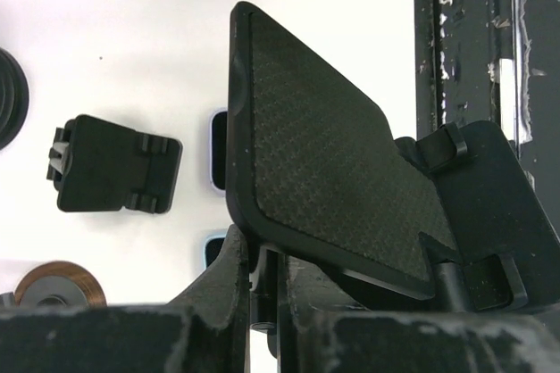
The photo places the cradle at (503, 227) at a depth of 13 cm.
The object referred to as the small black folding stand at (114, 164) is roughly 11 cm long.
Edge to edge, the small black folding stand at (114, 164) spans 7 cm.
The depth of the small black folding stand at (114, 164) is 30 cm.
